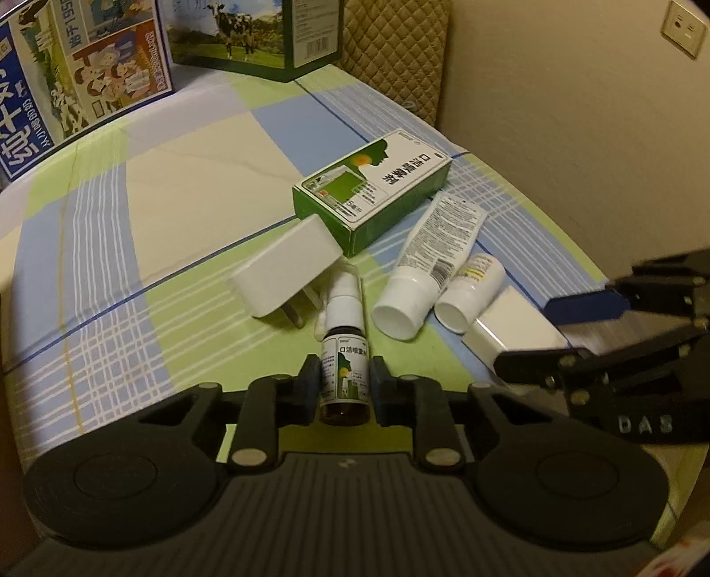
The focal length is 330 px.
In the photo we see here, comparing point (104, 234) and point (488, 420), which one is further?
point (104, 234)

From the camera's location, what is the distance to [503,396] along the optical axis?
8.3 centimetres

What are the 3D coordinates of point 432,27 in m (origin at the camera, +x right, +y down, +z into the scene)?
(0.192, -0.570, 0.562)

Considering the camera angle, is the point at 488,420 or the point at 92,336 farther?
the point at 92,336

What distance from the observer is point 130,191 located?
9.64 inches

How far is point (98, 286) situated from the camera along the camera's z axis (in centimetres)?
19.2

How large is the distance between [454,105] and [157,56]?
29.46 inches

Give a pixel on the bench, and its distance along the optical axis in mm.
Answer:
(186, 213), 232 mm

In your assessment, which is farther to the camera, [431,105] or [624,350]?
[431,105]

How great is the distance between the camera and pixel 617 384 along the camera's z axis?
0.078 meters

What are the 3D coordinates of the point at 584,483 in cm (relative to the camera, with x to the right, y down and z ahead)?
(4.5, 3.8, 4.2)

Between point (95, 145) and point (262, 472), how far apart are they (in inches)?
16.57

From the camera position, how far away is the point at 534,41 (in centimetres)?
48.6

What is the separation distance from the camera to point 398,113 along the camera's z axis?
12.77 inches

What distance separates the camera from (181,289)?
0.196 meters

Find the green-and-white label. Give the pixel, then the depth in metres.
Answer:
(345, 363), 0.143 metres

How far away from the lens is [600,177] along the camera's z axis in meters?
0.539

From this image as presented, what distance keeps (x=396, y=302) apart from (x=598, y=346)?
0.159 meters

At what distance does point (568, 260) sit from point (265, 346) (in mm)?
237
